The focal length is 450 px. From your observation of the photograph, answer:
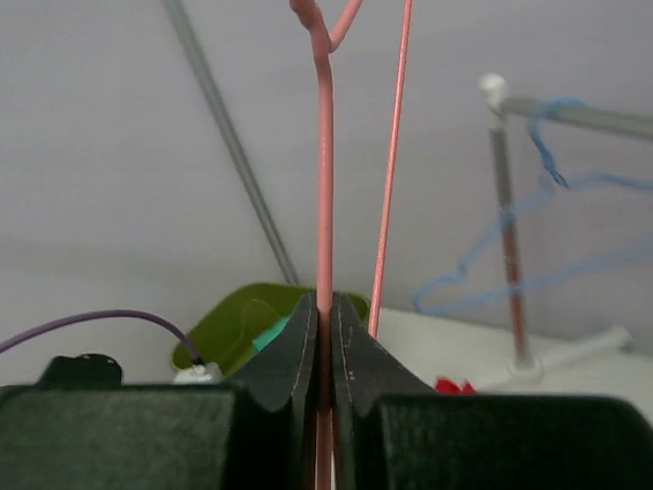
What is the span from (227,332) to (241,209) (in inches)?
12.42

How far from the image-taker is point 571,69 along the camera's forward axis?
607 millimetres

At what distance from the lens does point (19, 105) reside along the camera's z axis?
748 millimetres

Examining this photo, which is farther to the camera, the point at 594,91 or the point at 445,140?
the point at 445,140

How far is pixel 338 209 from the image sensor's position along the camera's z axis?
101.9 cm

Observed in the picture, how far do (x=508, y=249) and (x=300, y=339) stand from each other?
23.87 inches

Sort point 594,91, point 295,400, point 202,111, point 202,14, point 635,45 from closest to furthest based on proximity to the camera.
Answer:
point 295,400
point 635,45
point 594,91
point 202,14
point 202,111

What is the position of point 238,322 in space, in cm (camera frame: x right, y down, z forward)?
(-20.2, 17.7, 102.9)

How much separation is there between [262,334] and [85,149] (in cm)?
51.0

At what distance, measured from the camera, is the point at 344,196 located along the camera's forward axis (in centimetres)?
99.0

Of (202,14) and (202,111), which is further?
(202,111)

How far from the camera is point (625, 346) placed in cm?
76.9

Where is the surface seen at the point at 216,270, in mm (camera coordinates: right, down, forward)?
(-267, 62, 1092)

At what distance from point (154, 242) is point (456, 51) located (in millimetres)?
692

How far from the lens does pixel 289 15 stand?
82.3 cm

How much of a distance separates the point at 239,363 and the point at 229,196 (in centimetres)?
40.1

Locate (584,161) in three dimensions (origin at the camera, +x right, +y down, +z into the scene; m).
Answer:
(0.383, -0.123, 0.663)

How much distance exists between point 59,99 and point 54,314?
38.5 centimetres

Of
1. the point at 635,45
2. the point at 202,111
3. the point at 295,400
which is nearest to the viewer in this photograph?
the point at 295,400

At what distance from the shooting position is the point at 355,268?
1.093 metres

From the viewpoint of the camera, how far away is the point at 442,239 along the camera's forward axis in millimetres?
895

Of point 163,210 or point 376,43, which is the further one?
point 163,210

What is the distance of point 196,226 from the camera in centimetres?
104.0
